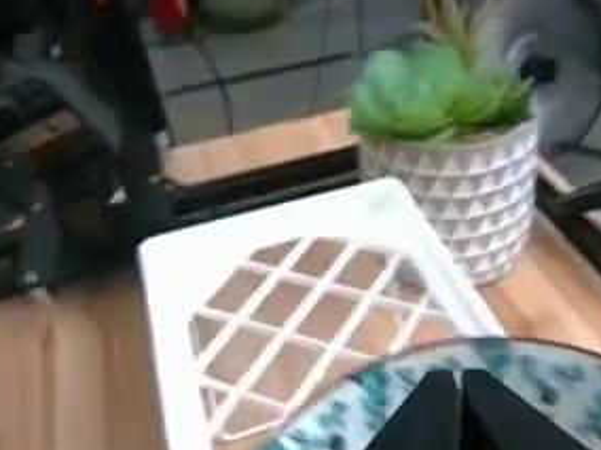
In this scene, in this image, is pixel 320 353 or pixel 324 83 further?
pixel 324 83

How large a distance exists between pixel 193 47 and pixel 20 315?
3125 mm

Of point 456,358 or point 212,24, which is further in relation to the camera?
point 212,24

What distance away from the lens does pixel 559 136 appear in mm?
2175

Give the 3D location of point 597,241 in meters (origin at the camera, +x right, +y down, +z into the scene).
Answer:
(0.243, 0.013, 0.533)

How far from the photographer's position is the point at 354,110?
0.48 metres

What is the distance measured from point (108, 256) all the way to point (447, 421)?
549 millimetres

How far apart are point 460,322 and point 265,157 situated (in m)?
0.48

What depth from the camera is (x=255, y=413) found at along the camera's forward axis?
272mm

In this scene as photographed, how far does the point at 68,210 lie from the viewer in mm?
572

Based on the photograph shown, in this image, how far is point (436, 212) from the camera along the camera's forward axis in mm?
475

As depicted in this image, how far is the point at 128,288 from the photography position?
59.2cm

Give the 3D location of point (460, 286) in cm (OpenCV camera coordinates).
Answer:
(7.3, 2.8, 30.6)

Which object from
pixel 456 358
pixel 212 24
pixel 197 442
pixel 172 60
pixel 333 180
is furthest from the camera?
pixel 212 24

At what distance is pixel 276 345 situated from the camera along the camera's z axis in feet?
0.99

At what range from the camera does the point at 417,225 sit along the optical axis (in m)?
0.35

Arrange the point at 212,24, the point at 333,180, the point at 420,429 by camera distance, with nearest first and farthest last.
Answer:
the point at 420,429 → the point at 333,180 → the point at 212,24

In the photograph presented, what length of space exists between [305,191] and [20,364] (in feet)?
0.96

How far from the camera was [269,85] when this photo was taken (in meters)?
3.06

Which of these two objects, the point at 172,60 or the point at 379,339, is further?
the point at 172,60

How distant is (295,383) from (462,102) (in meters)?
0.26

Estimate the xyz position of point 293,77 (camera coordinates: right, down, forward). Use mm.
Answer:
(-19, -644, 3099)

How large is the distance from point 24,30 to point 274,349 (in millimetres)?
258
